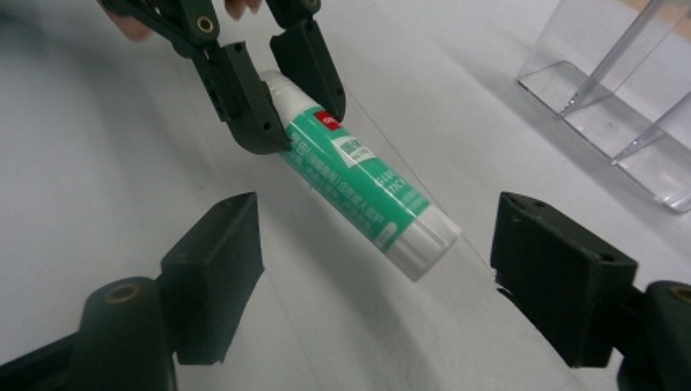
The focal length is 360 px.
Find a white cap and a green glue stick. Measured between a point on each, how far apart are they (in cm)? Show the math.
White cap: at (426, 240), depth ≈ 11.5 cm
Green glue stick: at (400, 220), depth ≈ 11.6 cm
Gap in the image plane ≈ 1.0 cm
Depth gap = 11.6 − 11.5 = 0.1 cm
Straight-line distance = √(gap in the image plane² + depth gap²) = √(1.0² + 0.1²) = 1.0 cm
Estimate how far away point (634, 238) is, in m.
0.184
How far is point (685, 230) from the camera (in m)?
0.190
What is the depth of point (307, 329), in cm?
14.6
